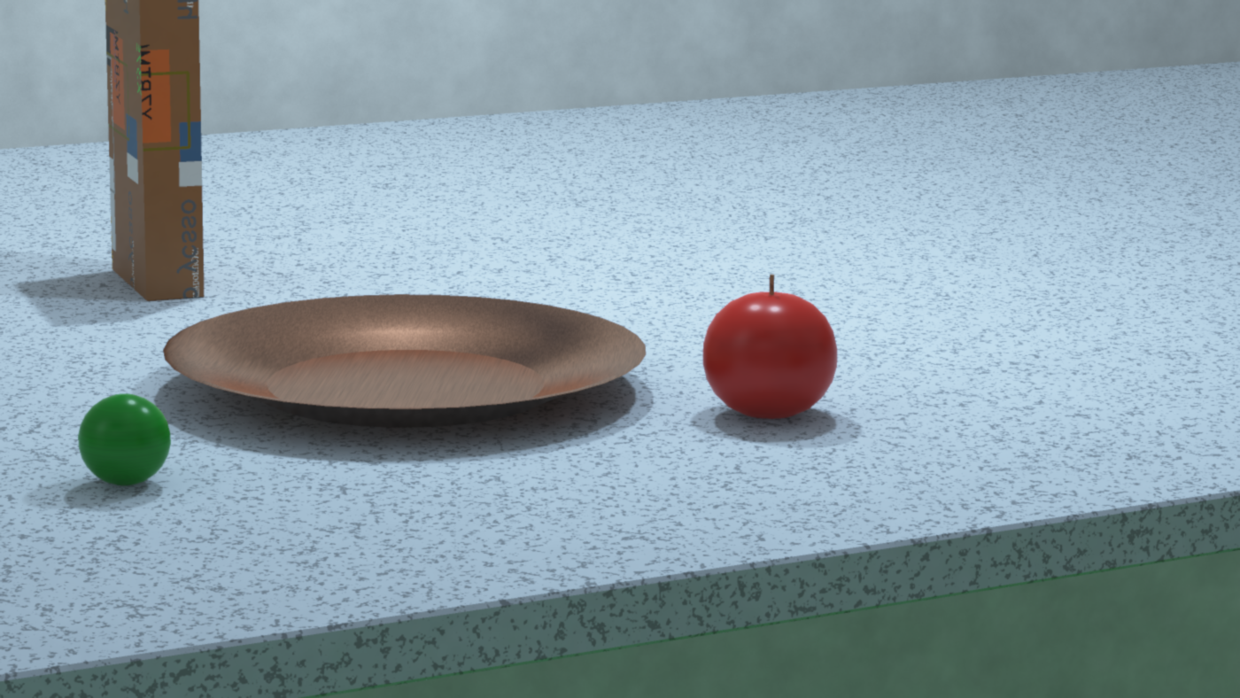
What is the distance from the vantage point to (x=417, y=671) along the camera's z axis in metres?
1.279

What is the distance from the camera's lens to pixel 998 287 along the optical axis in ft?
6.203

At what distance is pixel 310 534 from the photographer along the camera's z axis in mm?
1378

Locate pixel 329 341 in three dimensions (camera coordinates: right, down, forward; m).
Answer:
(-0.159, -0.004, 1.697)

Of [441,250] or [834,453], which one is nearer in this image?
[834,453]

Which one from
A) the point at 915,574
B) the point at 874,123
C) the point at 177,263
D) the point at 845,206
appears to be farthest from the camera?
the point at 874,123

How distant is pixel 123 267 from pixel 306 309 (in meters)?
0.200

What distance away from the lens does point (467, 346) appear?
5.575 ft

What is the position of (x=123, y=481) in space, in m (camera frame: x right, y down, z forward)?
(-0.230, 0.061, 1.437)

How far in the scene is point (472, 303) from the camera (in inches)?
68.33

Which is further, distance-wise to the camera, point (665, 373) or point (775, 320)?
point (665, 373)

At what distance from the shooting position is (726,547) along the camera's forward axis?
4.486 feet

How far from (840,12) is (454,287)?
84.0cm

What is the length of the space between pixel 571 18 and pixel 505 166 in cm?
27.9

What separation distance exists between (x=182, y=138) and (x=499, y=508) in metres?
0.477

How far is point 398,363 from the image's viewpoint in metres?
1.668

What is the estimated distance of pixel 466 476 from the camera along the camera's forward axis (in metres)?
1.473
